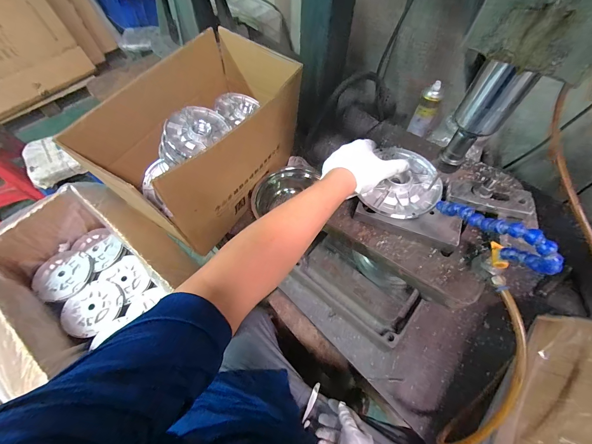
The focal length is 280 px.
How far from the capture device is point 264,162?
29.81 inches

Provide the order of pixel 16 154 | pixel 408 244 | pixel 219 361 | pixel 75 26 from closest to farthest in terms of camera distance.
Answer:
pixel 219 361, pixel 408 244, pixel 16 154, pixel 75 26

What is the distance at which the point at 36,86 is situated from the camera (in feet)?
5.462

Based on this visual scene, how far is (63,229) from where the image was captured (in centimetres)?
75.3

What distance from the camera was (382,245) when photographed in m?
0.426

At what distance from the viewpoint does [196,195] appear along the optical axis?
605mm

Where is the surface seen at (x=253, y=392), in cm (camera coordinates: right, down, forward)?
(-8.2, 32.9, 54.3)

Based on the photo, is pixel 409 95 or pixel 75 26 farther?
pixel 75 26

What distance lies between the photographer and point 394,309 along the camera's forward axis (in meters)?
0.623

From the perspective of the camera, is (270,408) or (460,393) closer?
(270,408)

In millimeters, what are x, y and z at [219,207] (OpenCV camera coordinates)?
(-189, -37, 693)

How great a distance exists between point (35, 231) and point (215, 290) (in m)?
0.685

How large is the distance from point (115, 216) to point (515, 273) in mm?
1026

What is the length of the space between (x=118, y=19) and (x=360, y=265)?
2335mm

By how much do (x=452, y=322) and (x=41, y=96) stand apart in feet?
8.091

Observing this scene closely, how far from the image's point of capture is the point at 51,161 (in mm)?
1327

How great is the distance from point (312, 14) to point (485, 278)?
2.280 ft

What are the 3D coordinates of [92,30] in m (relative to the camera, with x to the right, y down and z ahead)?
(-1.381, -1.302, 1.908)

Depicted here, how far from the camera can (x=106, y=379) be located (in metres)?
0.214

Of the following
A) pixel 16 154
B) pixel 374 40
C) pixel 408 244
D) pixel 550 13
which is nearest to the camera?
pixel 550 13

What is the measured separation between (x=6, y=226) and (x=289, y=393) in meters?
0.747

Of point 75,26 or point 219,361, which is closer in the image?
point 219,361

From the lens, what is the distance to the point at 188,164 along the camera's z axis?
0.522 m
